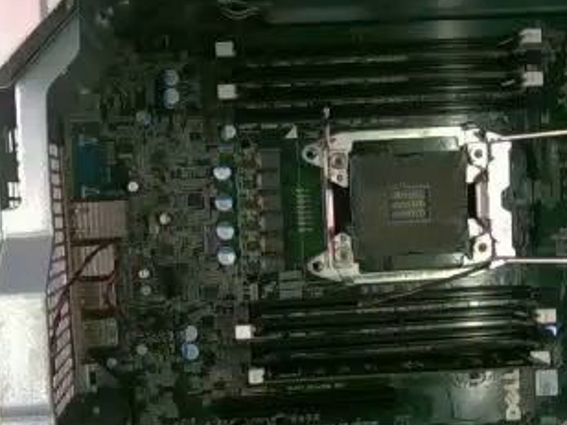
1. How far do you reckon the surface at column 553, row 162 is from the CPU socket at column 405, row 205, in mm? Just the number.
78
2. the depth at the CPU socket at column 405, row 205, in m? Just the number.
0.364
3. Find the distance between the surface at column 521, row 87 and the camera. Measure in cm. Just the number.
36.2
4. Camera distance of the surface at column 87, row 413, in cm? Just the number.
31.4
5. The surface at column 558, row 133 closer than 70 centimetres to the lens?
Yes.
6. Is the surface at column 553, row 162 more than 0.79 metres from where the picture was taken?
No.
